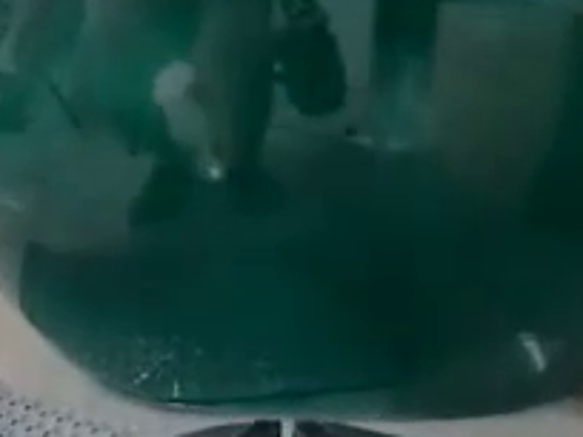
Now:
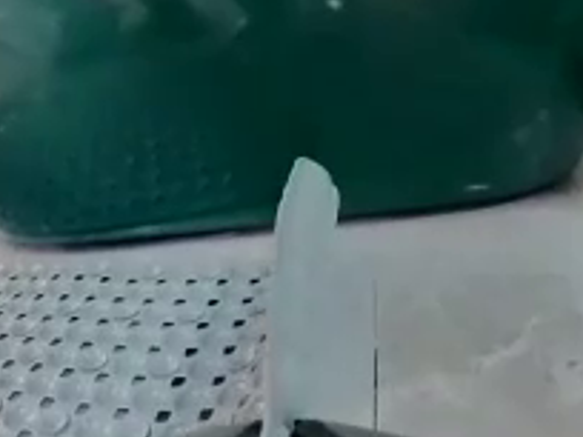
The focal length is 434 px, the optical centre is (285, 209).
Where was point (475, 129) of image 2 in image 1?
[513, 362]
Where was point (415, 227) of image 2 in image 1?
[452, 426]
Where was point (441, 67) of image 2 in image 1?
[495, 324]
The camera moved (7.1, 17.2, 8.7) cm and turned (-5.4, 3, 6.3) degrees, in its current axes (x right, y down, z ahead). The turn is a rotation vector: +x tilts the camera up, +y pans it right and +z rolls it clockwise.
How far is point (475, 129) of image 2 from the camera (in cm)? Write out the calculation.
Match in image 1: (513, 362)
Lens distortion: too large to triangulate
Depth ≈ 37.4 cm
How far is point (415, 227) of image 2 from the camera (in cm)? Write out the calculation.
Match in image 1: (452, 426)
Lens distortion: too large to triangulate
Depth ≈ 40.9 cm
